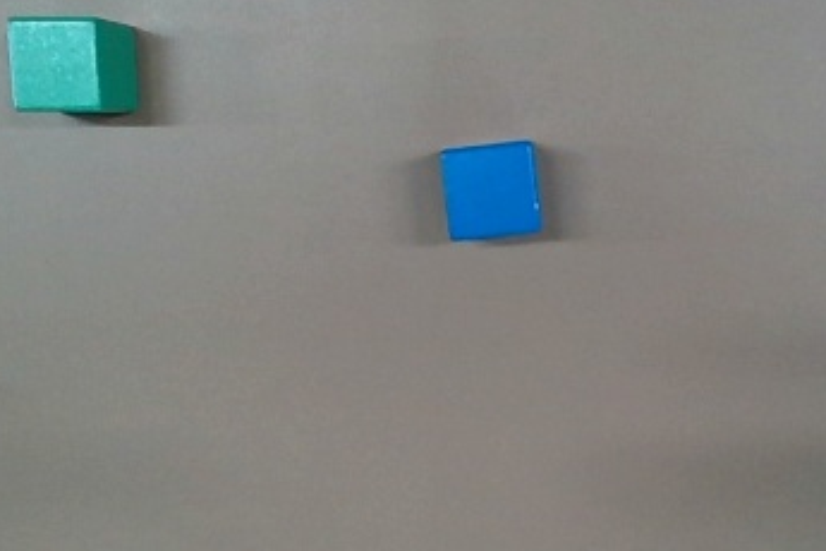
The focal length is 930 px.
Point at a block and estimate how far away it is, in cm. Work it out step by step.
Position in the image: (73, 63)
Opposite edges: (73, 17), (73, 113)
Size in the image = 113 - 17 = 96 px
Physical size ~ 5.1 cm
Depth = focal length * physical size / size in the image = 930 * 5.1 / 96 = 49.4 cm
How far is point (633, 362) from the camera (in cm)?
56.5
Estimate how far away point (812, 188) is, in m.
0.54
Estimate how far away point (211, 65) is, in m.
0.54
